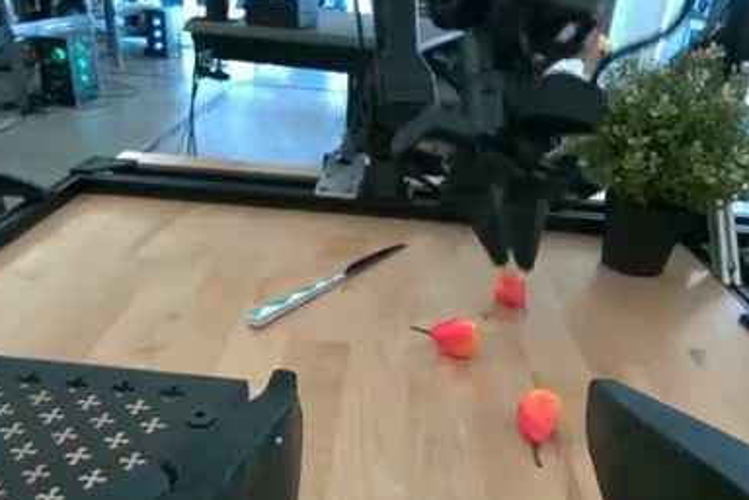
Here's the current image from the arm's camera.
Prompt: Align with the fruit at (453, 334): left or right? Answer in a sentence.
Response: The fruit at (453, 334) lies to the gripper's right.

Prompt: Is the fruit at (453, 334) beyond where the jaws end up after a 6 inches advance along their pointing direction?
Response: yes

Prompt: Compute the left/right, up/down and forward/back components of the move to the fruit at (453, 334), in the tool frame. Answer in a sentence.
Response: Move 1.7 inches right, 5.6 inches down and 13.7 inches forward.

